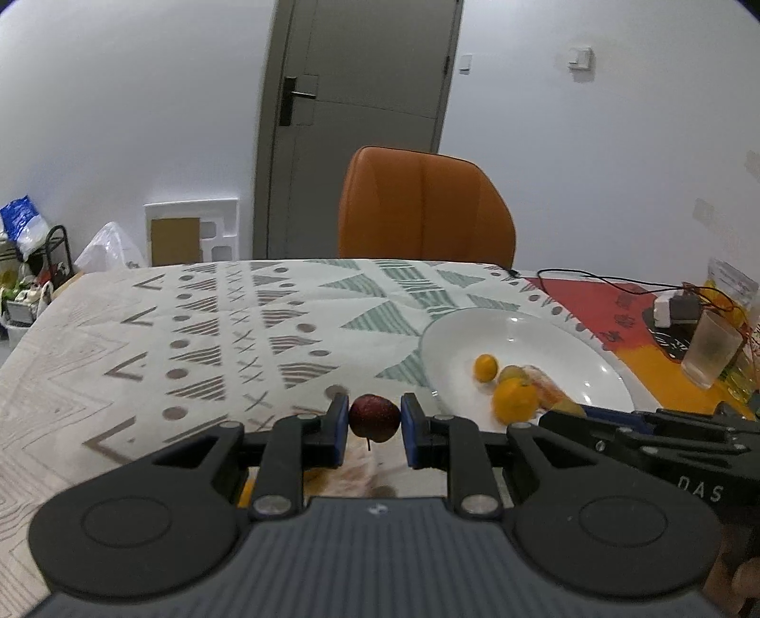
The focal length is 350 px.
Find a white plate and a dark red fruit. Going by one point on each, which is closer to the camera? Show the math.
White plate: at (516, 337), depth ~ 34.5 cm
Dark red fruit: at (373, 417), depth ~ 13.5 cm
Depths: 13.5 < 34.5
Closer to the camera: dark red fruit
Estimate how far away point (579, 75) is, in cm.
78.9
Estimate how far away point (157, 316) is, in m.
0.32
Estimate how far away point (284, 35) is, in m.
1.13
